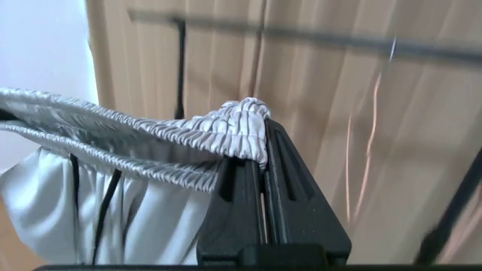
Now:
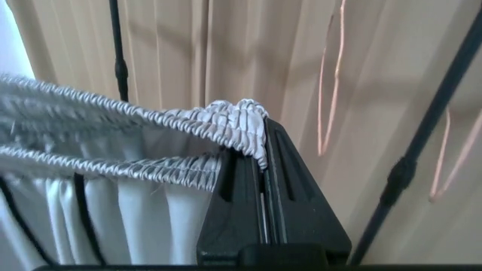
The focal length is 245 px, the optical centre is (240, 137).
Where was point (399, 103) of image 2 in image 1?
[435, 166]
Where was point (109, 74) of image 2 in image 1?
[163, 110]
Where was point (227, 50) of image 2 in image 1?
[271, 101]
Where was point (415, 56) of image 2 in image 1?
[451, 125]
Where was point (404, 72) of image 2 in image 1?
[441, 138]
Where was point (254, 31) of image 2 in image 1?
[297, 89]
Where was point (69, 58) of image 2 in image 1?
[132, 93]
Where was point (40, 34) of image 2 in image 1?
[112, 72]
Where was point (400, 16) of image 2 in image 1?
[436, 88]
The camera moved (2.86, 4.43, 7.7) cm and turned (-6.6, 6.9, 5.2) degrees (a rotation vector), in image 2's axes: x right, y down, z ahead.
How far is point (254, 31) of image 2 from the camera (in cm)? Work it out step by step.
Match in image 1: (297, 89)
Lens distortion: small
Corrected for the turn = (297, 89) rotated by (6.6, -6.9, -5.2) degrees = (262, 56)
Disparity in y = 56 - 31 = 25 px
Pixels from centre = 56 - 137 = -81 px
Depth = (focal length × move down - pixels from centre × move ahead) / disparity = (245 × 4.43 - (-81) × 7.7) / 25 = (1085.35 - (-623.7)) / 25 = 1709.05 / 25 = 68.4 cm
